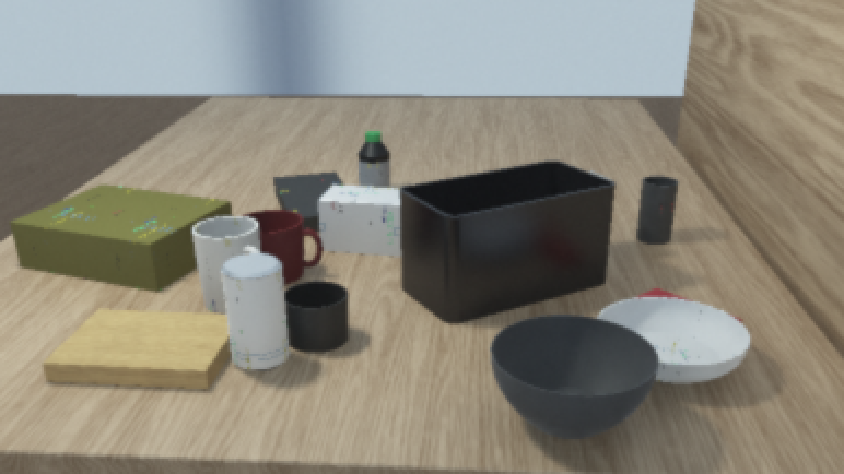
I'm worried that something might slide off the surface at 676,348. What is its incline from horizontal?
0°
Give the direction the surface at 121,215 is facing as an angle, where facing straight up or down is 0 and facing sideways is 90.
0°
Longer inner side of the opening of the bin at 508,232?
255 mm
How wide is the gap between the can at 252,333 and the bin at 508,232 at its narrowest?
200 mm
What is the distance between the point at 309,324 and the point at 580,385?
317 mm
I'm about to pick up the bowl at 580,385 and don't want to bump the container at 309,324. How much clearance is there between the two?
209 mm
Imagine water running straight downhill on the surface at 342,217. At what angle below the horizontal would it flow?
90°
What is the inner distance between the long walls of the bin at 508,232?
133 mm
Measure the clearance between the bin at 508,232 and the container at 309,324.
115 mm
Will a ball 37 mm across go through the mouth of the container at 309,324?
yes
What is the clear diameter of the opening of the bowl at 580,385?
161 mm
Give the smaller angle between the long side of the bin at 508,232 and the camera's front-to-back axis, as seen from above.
61°
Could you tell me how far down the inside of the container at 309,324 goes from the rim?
57 mm
